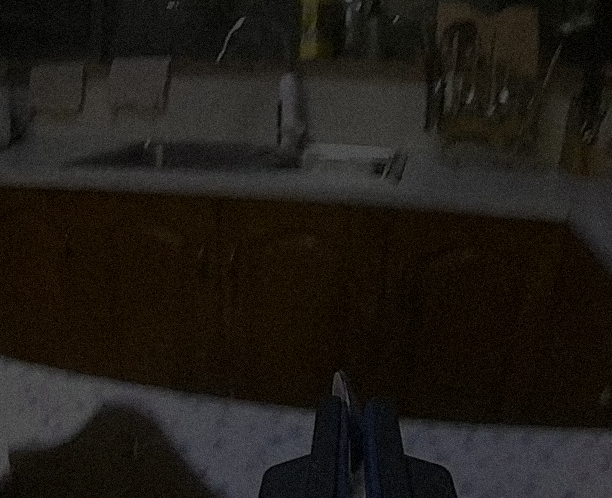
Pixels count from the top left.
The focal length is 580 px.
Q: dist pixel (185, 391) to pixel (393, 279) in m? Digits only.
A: 0.57
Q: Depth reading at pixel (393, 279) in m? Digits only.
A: 1.16
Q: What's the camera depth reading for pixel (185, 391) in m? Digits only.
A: 1.35
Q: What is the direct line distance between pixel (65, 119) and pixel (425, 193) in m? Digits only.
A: 1.26
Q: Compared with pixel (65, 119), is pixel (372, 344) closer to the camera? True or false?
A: True
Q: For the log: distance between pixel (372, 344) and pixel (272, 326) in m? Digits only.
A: 0.22
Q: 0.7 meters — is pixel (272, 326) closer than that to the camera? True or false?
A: False
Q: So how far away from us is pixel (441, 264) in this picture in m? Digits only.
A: 1.13
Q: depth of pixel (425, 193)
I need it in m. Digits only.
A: 1.11
